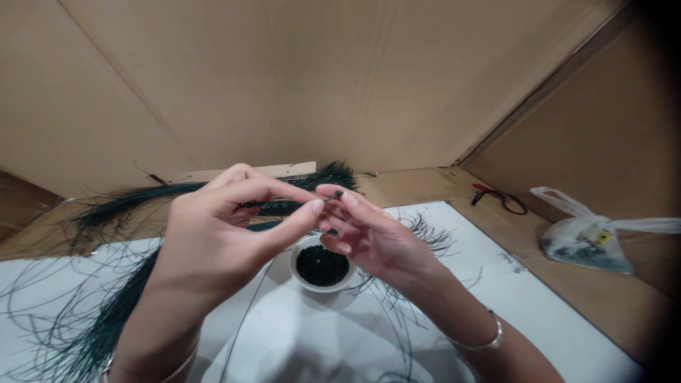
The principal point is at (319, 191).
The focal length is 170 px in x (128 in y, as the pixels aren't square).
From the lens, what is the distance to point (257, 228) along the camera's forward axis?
0.388m

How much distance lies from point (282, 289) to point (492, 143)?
745 millimetres

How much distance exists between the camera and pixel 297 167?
0.543 meters

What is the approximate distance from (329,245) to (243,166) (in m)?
0.111

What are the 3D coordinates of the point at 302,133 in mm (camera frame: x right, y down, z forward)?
(-38, -171, 375)

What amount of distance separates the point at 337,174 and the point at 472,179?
1.509ft

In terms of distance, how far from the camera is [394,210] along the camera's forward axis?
44.3cm

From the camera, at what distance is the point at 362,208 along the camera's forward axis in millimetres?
134

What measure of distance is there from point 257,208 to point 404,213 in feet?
1.355

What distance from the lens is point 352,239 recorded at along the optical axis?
0.173 m

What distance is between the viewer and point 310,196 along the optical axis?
120 millimetres

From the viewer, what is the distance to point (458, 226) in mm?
407

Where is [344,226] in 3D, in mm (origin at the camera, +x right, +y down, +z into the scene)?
(27, 49, 178)

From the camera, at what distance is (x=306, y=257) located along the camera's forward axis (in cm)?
31.4

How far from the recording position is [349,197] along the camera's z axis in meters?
0.131

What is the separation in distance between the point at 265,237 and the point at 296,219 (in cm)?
2.2

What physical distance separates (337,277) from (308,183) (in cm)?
28.6

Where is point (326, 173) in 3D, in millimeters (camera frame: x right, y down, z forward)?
(19, -65, 454)
